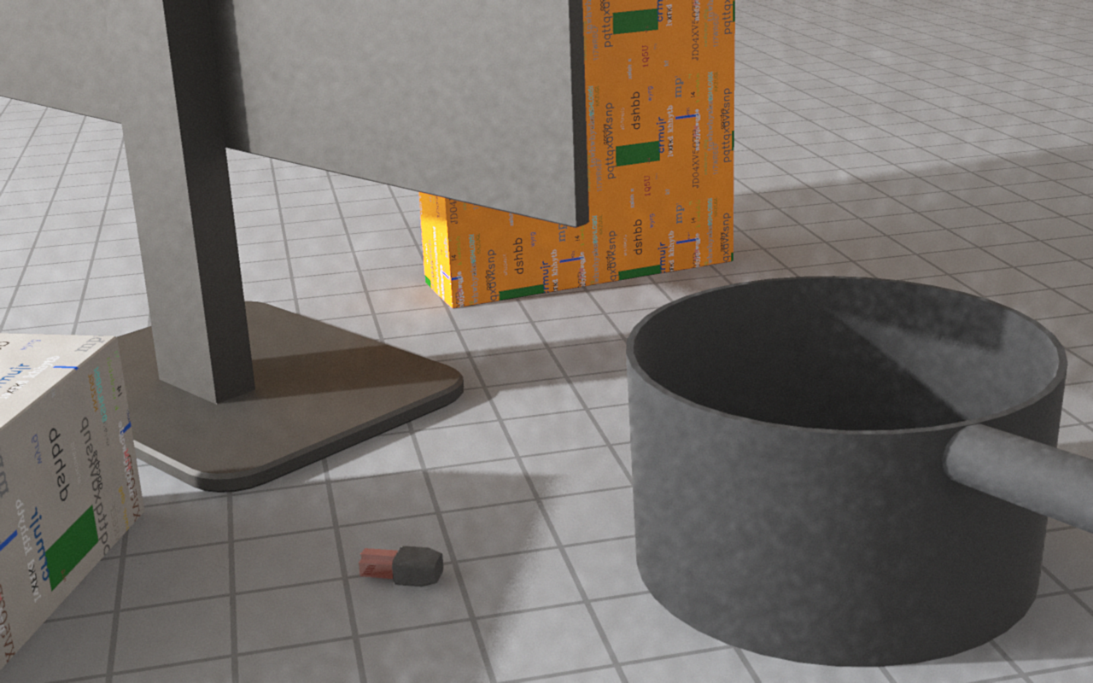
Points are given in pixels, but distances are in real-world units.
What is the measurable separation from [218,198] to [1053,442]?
0.42 meters

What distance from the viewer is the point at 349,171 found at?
0.66m

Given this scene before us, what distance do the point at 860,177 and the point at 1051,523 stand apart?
23.29 inches

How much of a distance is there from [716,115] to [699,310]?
0.33 meters

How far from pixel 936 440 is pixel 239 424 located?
0.37 metres

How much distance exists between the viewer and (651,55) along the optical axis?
0.90 m

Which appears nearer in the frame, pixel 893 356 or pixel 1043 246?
pixel 893 356

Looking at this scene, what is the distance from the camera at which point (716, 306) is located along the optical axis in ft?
2.08

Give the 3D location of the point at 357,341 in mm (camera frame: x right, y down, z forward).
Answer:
(-110, 0, 829)

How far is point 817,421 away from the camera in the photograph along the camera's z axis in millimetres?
664

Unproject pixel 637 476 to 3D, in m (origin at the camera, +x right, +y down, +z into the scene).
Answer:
(0.036, 0.054, 0.568)

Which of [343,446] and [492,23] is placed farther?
[343,446]

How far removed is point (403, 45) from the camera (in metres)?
0.61

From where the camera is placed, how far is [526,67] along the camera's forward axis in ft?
1.83

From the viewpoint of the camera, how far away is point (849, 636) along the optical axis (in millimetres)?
518

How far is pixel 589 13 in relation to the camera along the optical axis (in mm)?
875

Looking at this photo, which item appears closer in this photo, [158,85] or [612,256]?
[158,85]
